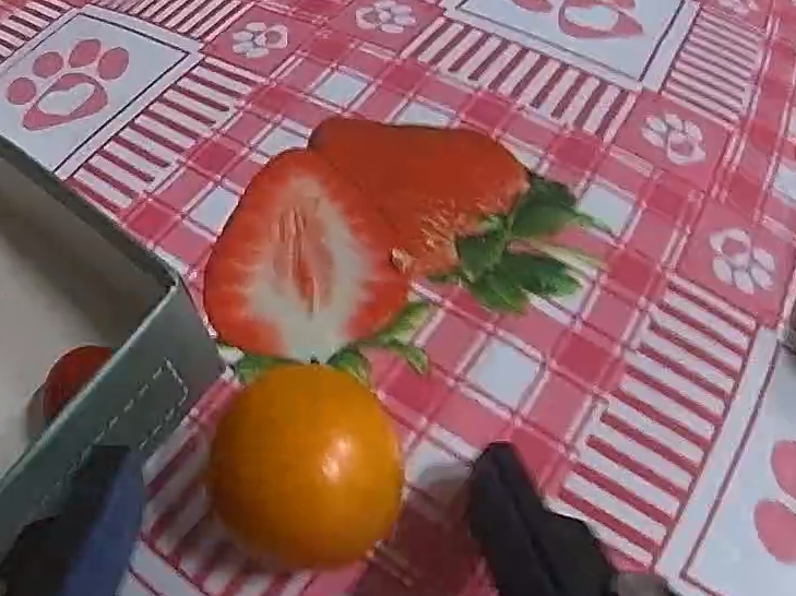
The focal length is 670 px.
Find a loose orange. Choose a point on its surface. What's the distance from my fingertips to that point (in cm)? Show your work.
Where the fingertips would meet: pixel (308, 474), depth ≈ 12.9 cm
Loose orange: pixel (306, 464), depth ≈ 10.1 cm
Forward = object depth - fingertip depth = 10.1 - 12.9 = -2.8 cm
Right of the fingertips ≈ -0.1 cm
Down from the fingertips ≈ -1.0 cm
Straight-line distance = √(forward² + right² + down²) = √((-2.8)² + (-0.1)² + (-1.0)²) = 3.0 cm
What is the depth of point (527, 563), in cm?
8.4
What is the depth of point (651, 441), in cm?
12.2
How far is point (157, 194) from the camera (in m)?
0.175
